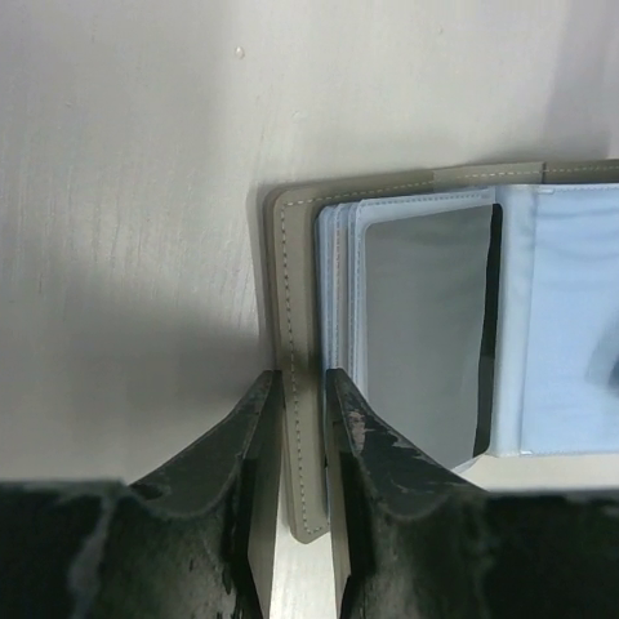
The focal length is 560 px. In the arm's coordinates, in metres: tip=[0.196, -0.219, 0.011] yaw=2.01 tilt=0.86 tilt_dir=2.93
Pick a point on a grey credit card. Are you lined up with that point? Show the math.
Grey credit card: pixel (426, 329)
Spot straight below the gripper: (295, 377)
Gap right in the picture ≈ 0.044 m
Gap up in the picture ≈ 0.007 m
Picture right, in the arm's axes = (cos(yaw), sin(yaw)) = (cos(2.01), sin(2.01)) = (-0.425, 0.905)
Picture up, in the arm's axes = (-sin(yaw), cos(yaw)) = (-0.905, -0.425)
Move = gap right × picture right + gap up × picture up = 0.044 × (-0.425, 0.905) + 0.007 × (-0.905, -0.425) = (-0.025, 0.037) m
New position = tip + move = (0.196, -0.219) + (-0.025, 0.037) = (0.171, -0.182) m
Distance to move = √((-0.025)² + 0.037²) = 0.045 m
Lined up (within 0.02 m)? 0.045 ≥ 0.02, so no
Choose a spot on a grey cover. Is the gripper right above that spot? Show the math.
Grey cover: pixel (283, 285)
Spot straight below the gripper: (295, 377)
Gap right in the picture ≈ -0.004 m
Gap up in the picture ≈ 0.025 m
Picture right, in the arm's axes = (cos(yaw), sin(yaw)) = (cos(2.01), sin(2.01)) = (-0.425, 0.905)
Picture up, in the arm's axes = (-sin(yaw), cos(yaw)) = (-0.905, -0.425)
Move = gap right × picture right + gap up × picture up = -0.004 × (-0.425, 0.905) + 0.025 × (-0.905, -0.425) = (-0.021, -0.014) m
New position = tip + move = (0.196, -0.219) + (-0.021, -0.014) = (0.175, -0.233) m
Distance to move = √((-0.021)² + (-0.014)²) = 0.025 m
Lined up (within 0.02 m)? 0.025 ≥ 0.02, so no
